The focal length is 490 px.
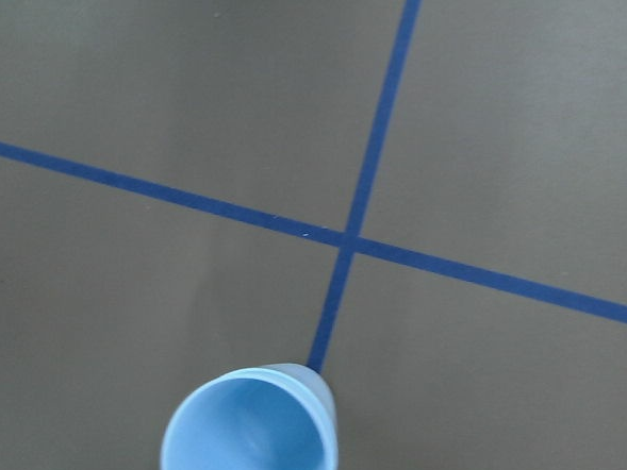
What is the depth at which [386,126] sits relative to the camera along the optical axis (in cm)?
31.9

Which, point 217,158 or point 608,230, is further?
point 217,158

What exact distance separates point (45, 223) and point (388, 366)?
0.26 meters

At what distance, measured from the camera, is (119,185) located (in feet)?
1.12

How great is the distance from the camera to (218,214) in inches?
12.99

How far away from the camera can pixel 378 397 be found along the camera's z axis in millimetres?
304

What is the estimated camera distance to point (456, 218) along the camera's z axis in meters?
0.31

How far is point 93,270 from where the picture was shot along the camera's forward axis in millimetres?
339

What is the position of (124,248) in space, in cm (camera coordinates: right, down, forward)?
(-13.1, 0.9, 33.8)

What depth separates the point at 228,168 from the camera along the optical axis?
0.33 m

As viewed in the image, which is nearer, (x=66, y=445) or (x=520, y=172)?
(x=520, y=172)

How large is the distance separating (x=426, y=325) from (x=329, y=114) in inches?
5.90

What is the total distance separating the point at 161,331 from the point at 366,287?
5.53 inches

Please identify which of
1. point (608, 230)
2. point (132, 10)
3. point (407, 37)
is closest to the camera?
point (608, 230)

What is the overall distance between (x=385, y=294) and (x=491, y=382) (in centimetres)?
8.1

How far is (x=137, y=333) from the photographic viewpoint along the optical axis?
1.083ft

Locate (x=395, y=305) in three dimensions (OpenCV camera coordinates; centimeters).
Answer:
(5.1, 4.4, 30.8)

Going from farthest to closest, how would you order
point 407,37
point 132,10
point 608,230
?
point 132,10 > point 407,37 > point 608,230

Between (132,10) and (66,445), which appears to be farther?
(132,10)

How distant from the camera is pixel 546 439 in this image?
0.945ft

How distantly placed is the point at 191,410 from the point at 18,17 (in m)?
0.33

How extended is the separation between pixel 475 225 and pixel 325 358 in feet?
0.41

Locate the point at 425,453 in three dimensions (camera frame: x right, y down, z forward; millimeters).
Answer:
(67, 132, 297)
